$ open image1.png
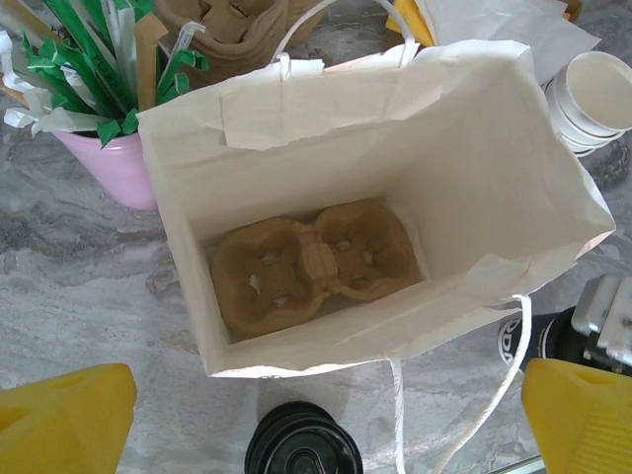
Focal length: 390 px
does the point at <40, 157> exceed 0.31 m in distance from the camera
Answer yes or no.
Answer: yes
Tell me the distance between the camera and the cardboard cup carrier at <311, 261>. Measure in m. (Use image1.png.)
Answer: 0.370 m
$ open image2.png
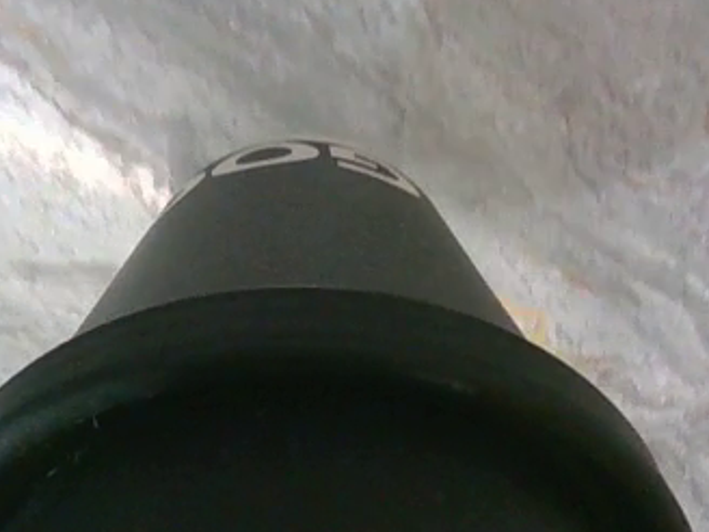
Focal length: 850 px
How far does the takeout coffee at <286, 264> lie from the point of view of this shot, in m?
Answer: 0.096 m
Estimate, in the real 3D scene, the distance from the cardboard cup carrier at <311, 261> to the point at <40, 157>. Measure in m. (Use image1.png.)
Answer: 0.314 m
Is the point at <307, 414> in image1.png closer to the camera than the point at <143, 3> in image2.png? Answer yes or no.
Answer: no
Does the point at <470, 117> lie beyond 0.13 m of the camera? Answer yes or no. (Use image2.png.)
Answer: yes
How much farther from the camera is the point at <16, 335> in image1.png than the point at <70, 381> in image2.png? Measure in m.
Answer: 0.294 m
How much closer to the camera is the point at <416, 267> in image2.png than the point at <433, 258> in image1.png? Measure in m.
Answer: 0.277 m
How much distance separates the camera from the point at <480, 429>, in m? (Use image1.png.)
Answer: 0.427 m
